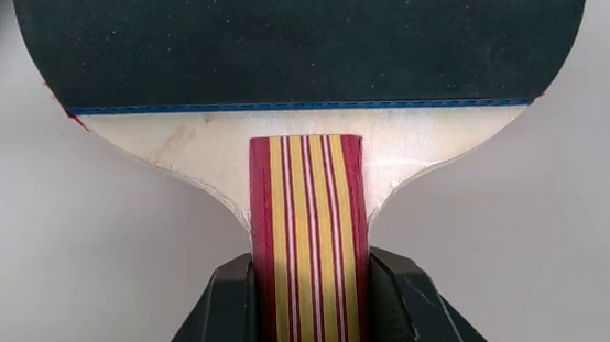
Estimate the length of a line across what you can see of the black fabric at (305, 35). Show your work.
True span ≈ 13.3 cm
Endpoints: (23, 35), (575, 35)
Span in the image = 575 - 23 = 552 px
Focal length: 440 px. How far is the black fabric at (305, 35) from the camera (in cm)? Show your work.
Depth = focal length · true span / span in the image = 440 · 13.3 / 552 = 10.6 cm
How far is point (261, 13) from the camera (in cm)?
10.2
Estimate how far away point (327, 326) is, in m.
0.082
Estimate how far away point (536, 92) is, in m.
0.107
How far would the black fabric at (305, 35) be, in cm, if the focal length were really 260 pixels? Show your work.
Depth = focal length · true span / span in the image = 260 · 13.3 / 552 = 6.3 cm
